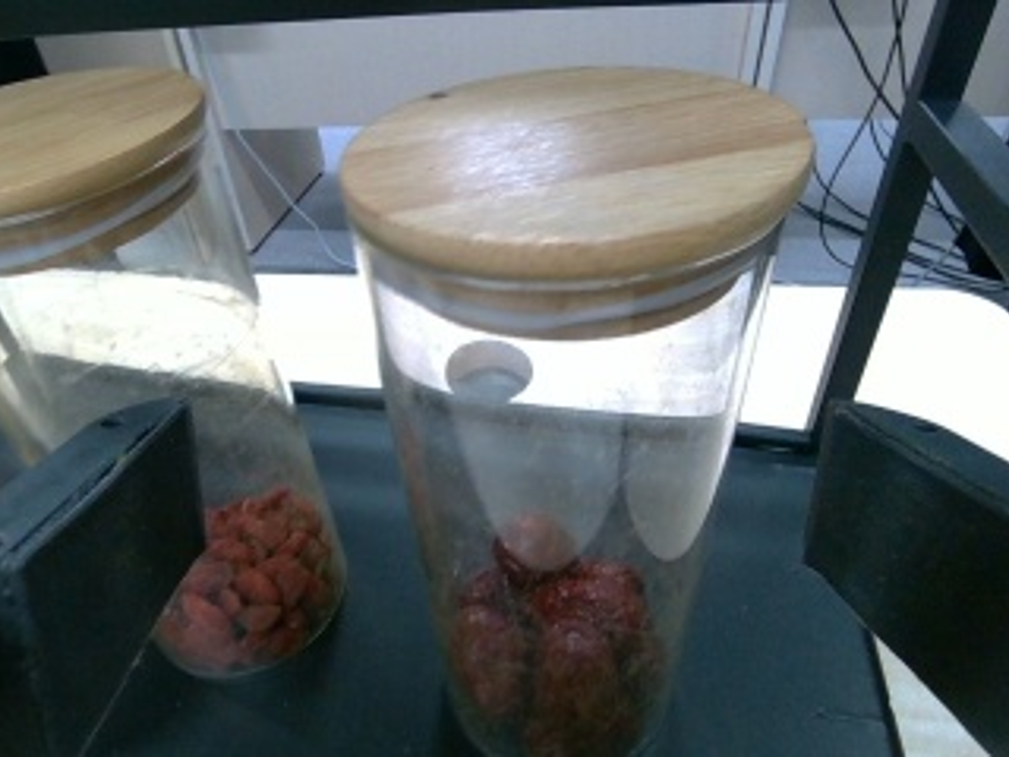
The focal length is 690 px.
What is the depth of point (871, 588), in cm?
8.4
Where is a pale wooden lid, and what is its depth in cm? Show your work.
Pixel: (578, 175)
Endpoints: (342, 175), (805, 175)
Span in pixels = 805 - 342 = 463 px
Actual span ~ 6.2 cm
Depth = focal length * actual span / span in pixels = 690 * 6.2 / 463 = 9.2 cm
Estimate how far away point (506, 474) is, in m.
0.11
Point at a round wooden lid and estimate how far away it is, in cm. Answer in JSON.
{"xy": [36, 143], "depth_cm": 12.3}
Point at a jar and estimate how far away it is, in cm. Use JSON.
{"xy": [26, 197], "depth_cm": 11.1}
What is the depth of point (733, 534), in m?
0.23
